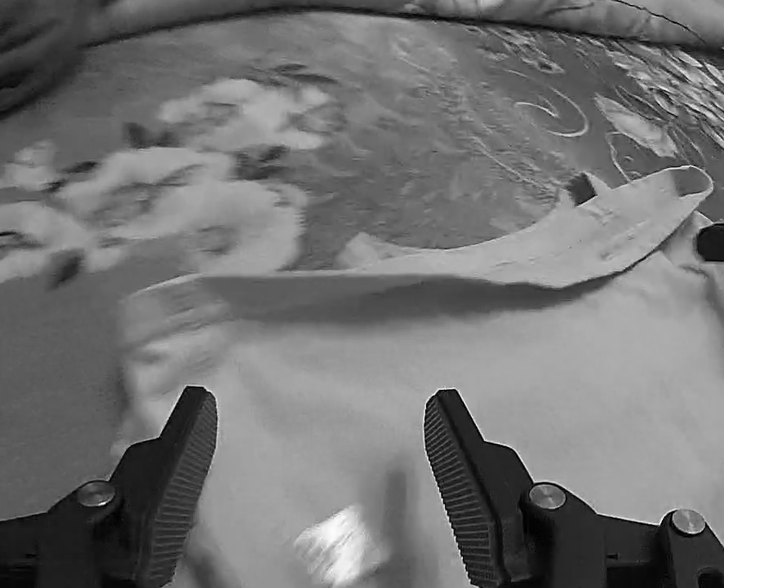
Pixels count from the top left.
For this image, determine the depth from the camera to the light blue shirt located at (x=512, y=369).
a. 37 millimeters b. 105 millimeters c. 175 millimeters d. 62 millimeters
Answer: c
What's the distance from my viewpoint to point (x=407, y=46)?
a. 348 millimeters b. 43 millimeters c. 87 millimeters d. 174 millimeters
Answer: a
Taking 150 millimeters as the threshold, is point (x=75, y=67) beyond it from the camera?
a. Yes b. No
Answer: a
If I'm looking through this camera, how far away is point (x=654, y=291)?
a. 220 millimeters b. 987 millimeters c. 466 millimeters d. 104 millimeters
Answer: a
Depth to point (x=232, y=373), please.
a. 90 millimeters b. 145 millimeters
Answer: b
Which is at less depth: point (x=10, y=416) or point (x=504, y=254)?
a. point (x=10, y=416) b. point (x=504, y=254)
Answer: a
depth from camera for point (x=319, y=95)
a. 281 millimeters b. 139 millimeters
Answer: a
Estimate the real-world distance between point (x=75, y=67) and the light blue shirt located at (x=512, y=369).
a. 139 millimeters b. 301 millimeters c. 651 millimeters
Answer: b
